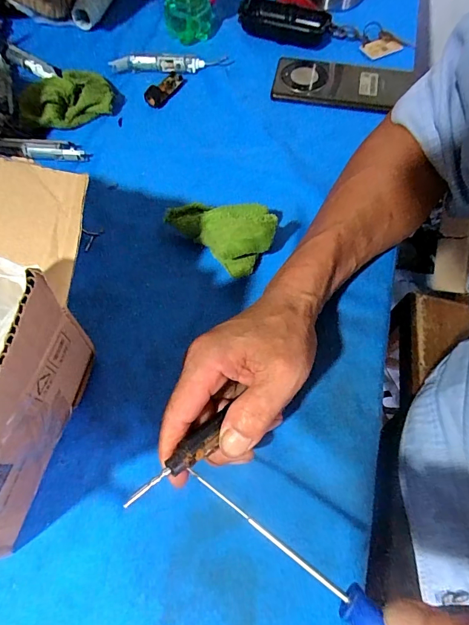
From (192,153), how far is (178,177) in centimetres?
3.9

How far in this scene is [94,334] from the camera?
1.065 ft

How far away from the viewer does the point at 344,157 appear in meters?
0.405

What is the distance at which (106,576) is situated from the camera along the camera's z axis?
251 mm

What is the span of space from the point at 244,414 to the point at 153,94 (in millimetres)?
396

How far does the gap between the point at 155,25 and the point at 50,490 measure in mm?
561

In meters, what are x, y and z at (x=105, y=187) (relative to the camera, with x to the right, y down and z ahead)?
(-0.136, -0.131, 0.392)

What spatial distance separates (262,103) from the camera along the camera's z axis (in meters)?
0.449

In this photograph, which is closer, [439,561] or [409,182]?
[409,182]

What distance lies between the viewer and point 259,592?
24.9 centimetres

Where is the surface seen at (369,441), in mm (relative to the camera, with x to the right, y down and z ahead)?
(101, 97, 289)

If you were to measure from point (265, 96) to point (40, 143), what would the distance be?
0.866 feet

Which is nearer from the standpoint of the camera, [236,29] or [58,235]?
[58,235]

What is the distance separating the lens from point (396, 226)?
1.082ft

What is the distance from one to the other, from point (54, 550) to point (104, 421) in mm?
90

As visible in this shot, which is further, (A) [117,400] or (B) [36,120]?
(B) [36,120]

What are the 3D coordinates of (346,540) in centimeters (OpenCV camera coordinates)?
(7.6, 15.7, 26.3)

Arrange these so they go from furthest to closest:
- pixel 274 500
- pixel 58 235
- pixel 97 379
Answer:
pixel 97 379 → pixel 274 500 → pixel 58 235

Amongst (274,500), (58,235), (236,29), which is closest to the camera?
(58,235)

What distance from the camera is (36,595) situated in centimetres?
24.6

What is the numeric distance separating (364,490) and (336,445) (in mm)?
36

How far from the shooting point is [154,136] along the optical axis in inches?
16.92

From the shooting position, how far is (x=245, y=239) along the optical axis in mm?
321
